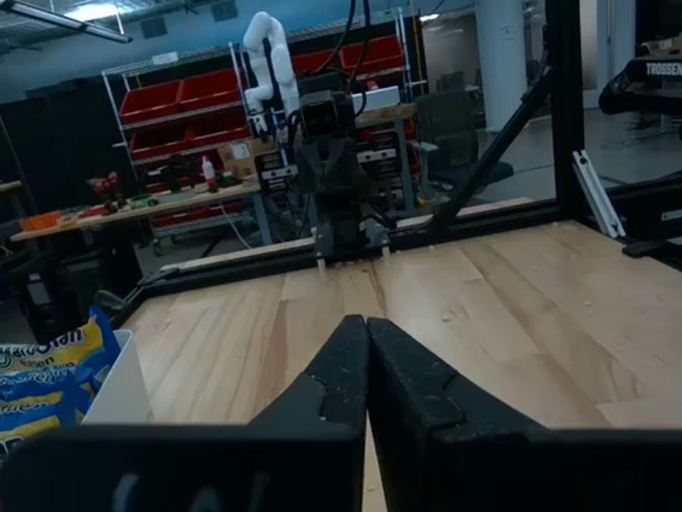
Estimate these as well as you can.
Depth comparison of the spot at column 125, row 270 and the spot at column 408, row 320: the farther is the spot at column 125, row 270.
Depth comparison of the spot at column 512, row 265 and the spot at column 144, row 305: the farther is the spot at column 144, row 305.
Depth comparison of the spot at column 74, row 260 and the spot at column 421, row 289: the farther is the spot at column 74, row 260.
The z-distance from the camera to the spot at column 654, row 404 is 0.346 m.
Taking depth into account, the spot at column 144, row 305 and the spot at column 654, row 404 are 0.697 m apart.
